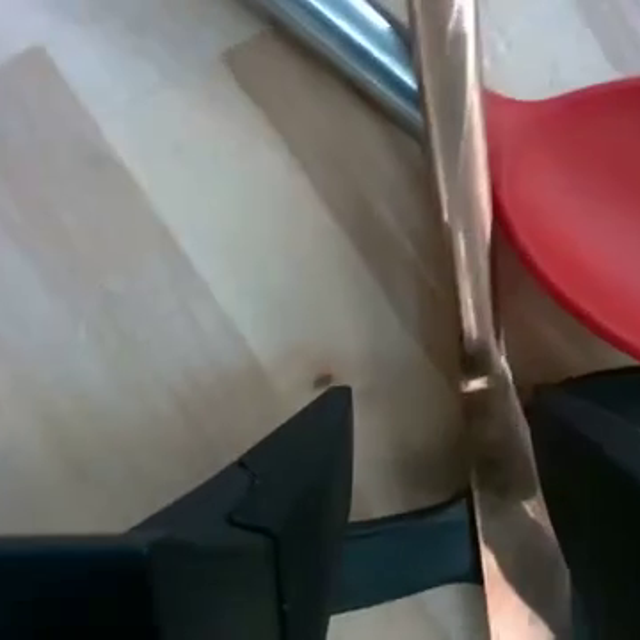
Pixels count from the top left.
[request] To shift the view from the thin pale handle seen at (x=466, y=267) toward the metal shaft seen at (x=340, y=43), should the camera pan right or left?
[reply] Left
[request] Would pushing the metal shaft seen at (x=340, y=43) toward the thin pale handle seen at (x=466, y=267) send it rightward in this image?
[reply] Yes
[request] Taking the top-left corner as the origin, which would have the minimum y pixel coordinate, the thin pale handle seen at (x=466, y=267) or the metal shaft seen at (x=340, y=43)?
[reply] The metal shaft
